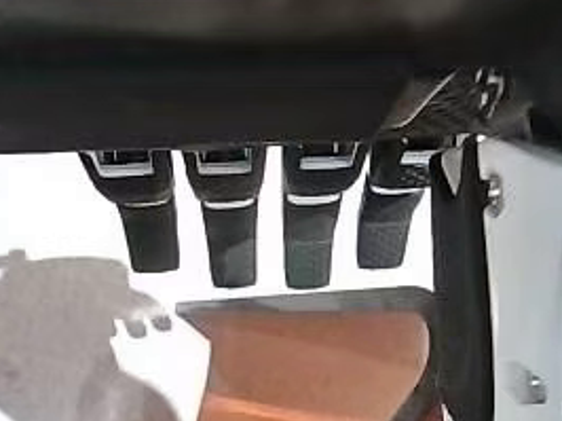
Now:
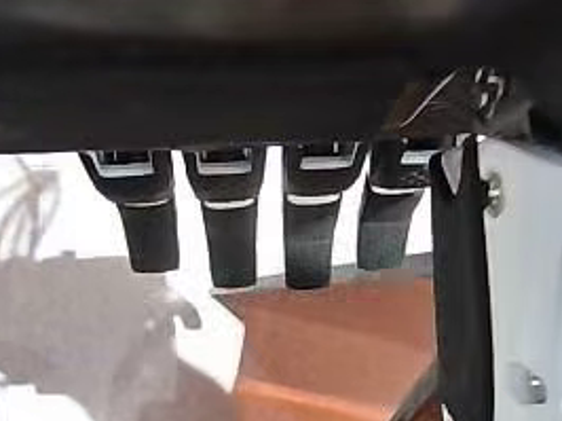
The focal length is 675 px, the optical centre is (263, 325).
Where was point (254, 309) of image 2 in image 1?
[218, 324]
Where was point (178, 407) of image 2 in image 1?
out of view
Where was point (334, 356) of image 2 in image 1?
[299, 371]
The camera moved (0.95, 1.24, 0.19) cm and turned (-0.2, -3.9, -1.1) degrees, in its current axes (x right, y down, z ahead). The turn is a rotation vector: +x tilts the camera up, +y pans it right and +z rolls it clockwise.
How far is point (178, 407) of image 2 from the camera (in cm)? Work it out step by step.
Match in image 1: out of view, so can't triangulate
Estimated depth ≈ 54.6 cm
